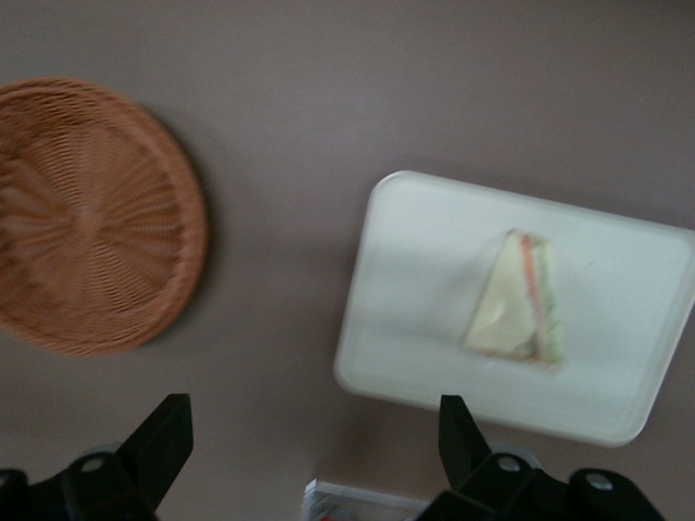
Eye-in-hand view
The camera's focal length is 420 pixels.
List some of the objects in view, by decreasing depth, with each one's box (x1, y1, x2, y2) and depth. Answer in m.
1. brown wicker basket: [0, 78, 207, 355]; 0.487 m
2. white plastic tray: [336, 171, 695, 445]; 0.478 m

